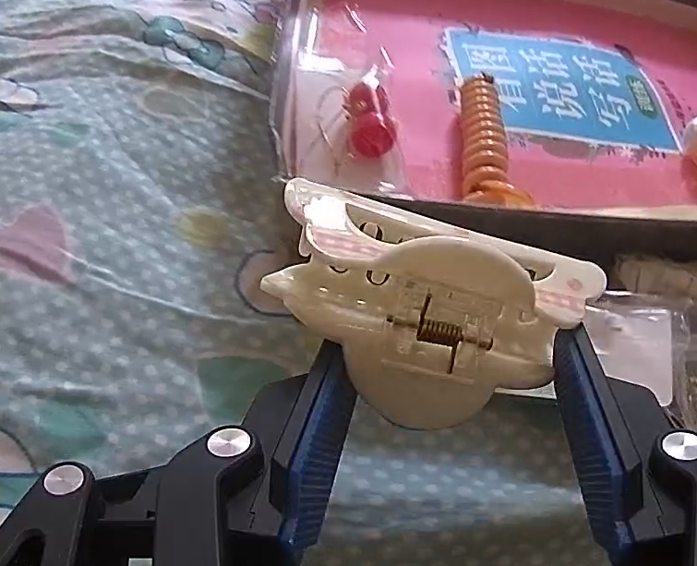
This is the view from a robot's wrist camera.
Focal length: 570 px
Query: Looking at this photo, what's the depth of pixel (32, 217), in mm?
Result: 181mm
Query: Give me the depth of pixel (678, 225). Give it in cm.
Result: 17.5cm
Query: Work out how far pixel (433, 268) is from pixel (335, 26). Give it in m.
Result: 0.211m
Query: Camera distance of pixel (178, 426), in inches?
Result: 6.0in
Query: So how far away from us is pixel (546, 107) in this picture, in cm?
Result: 25.2cm
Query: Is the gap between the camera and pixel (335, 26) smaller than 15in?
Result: yep
